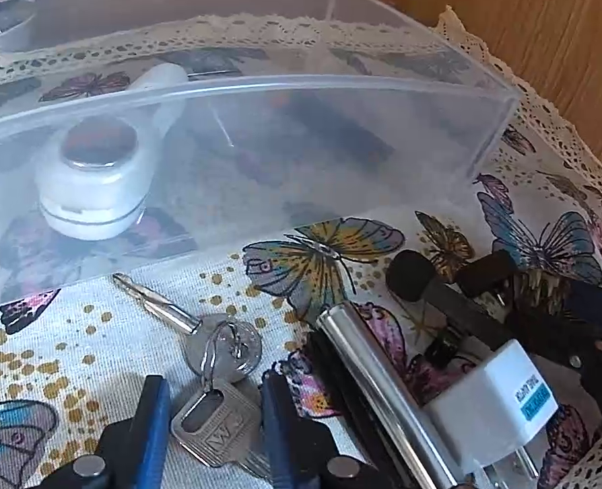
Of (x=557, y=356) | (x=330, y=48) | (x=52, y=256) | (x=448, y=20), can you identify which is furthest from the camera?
(x=448, y=20)

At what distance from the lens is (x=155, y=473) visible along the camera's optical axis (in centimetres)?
7.8

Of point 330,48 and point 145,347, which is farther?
point 330,48

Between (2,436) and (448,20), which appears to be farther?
(448,20)

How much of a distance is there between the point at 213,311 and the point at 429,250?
108 mm

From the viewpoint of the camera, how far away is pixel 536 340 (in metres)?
0.15

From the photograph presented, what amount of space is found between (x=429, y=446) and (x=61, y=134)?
135 millimetres

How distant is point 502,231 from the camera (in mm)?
224

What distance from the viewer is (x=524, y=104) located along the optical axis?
35.4cm

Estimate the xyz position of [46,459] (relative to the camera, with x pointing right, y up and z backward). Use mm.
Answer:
(-71, -61, -90)

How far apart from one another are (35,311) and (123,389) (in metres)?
0.04

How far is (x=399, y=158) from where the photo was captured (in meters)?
0.17

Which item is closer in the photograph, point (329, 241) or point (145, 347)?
point (145, 347)

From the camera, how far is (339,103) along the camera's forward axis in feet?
0.42

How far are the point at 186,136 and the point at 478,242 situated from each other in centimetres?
16.5

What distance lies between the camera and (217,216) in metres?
0.14

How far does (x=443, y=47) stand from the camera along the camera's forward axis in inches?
8.11

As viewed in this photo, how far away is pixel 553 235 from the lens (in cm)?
22.9

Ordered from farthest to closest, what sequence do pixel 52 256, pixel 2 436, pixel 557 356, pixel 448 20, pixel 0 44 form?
pixel 448 20 → pixel 0 44 → pixel 557 356 → pixel 52 256 → pixel 2 436

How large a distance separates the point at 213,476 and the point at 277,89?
0.365ft

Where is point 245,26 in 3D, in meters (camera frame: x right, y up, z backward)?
(-0.036, 0.172, -0.291)

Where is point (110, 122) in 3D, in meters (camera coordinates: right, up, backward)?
(-0.046, 0.032, -0.092)

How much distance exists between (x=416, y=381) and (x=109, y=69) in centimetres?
26.0
